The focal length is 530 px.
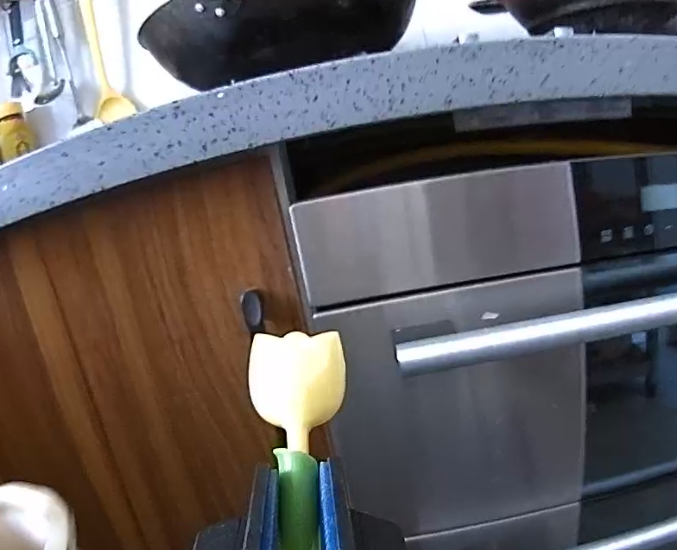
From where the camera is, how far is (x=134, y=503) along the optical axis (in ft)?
1.319

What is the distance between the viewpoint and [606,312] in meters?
0.326

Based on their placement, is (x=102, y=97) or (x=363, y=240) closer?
(x=363, y=240)

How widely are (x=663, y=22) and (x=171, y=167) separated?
2.004ft

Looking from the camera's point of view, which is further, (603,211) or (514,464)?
(514,464)

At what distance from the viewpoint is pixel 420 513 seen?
1.326 ft

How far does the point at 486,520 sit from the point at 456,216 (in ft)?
0.844

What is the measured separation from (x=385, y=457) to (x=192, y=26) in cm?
46.3

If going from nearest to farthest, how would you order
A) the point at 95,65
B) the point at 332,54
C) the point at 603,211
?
the point at 603,211 → the point at 332,54 → the point at 95,65

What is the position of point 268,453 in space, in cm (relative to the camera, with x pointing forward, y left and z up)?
(38.9, 5.3, -13.6)

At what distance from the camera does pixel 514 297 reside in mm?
366

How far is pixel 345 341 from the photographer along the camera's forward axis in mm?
371

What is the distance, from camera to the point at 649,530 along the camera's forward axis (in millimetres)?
370

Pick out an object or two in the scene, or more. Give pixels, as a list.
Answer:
- steel oven (604, 341)

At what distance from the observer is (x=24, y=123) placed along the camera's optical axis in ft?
2.726

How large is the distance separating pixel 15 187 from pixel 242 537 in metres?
0.332

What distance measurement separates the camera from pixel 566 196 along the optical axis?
0.352 m

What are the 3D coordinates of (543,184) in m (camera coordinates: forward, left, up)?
(0.350, -0.143, 0.066)
